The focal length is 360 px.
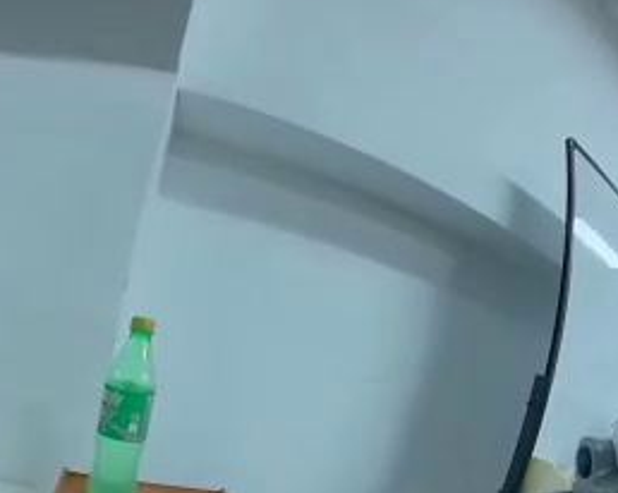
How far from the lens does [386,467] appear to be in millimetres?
825

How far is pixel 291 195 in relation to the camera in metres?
0.834

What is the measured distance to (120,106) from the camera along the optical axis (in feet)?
1.790

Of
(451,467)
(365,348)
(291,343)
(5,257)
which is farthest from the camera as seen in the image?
(451,467)

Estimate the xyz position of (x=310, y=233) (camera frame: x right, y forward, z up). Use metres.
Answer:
(0.003, 0.836, 0.029)

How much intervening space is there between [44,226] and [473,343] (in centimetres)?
104.8

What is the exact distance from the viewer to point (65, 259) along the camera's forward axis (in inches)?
18.22

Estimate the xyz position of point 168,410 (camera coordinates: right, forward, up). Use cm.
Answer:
(-27.5, 63.0, -32.0)

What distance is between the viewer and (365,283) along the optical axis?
2.865 ft

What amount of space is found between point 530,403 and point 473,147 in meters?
0.578

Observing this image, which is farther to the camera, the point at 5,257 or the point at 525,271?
the point at 525,271

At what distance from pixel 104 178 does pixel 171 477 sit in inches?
23.54

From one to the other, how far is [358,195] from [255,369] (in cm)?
47.4

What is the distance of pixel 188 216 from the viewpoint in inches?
28.69

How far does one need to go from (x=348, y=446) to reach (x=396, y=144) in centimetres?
67.6

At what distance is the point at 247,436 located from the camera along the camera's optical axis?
689 mm

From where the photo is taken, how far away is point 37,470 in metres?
0.367

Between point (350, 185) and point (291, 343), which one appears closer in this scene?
point (291, 343)

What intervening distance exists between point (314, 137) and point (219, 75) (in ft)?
0.675

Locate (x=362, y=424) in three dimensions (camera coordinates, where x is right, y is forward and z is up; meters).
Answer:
(0.147, 0.812, -0.415)

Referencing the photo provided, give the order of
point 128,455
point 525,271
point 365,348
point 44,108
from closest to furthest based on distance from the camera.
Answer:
1. point 128,455
2. point 44,108
3. point 365,348
4. point 525,271

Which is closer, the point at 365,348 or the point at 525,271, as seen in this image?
the point at 365,348

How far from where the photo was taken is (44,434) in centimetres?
38.7
